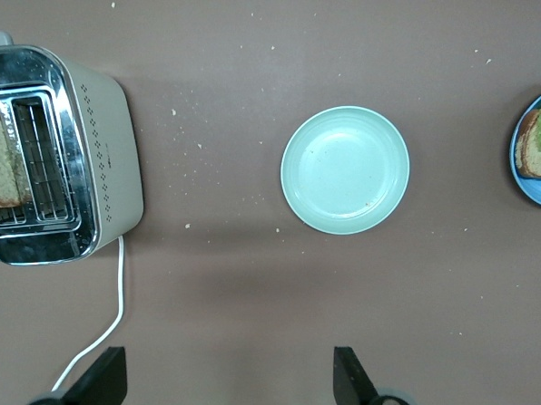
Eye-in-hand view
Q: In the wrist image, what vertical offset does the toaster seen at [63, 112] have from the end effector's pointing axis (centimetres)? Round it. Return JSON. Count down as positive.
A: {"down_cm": -16}
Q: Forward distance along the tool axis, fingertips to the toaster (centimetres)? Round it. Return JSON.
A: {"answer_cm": 23}
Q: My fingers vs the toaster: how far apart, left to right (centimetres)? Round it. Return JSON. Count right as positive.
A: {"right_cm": -20}
